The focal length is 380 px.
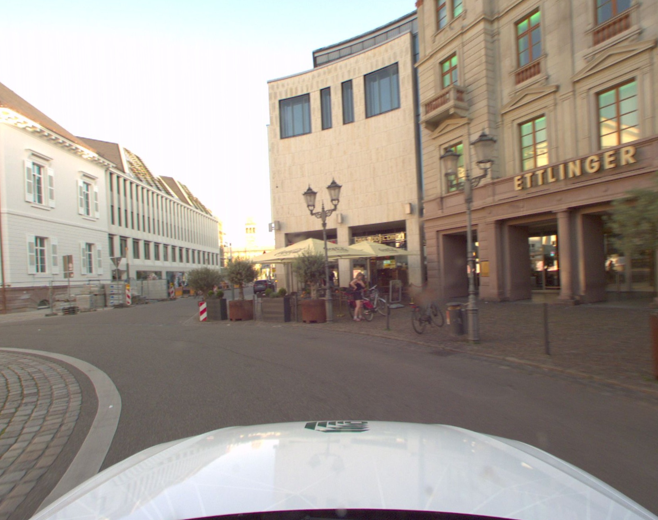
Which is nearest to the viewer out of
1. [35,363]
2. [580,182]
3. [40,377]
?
[40,377]

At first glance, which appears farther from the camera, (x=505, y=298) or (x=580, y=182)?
(x=505, y=298)

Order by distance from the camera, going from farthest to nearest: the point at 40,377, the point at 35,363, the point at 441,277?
the point at 441,277
the point at 35,363
the point at 40,377

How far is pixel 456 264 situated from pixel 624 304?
7.81m

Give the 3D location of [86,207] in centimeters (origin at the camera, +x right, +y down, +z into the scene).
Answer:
(-2153, -460, 3454)

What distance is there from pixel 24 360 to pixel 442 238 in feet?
54.0

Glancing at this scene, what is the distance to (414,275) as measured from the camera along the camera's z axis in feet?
67.2

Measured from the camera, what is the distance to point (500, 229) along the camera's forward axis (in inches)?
633

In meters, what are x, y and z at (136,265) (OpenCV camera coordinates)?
(-21.21, 0.62, 42.50)

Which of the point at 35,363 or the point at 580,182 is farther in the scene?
the point at 580,182

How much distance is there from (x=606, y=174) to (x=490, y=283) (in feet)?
18.4

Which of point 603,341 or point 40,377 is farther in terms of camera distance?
point 603,341

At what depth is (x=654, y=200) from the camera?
15.6 ft

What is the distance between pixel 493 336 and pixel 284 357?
4749 mm

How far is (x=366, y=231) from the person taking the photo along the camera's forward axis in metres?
25.7

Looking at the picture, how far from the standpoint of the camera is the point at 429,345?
8474 mm

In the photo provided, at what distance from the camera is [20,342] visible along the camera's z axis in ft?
34.0

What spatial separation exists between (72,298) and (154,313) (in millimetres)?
9846

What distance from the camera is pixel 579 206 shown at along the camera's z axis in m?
13.4

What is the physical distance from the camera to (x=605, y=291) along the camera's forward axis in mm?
16986

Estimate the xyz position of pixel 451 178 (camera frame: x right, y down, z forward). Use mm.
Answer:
(2875, -1870, 9081)

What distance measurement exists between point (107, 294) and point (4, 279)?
5.84 meters

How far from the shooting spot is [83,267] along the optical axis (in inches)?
1274
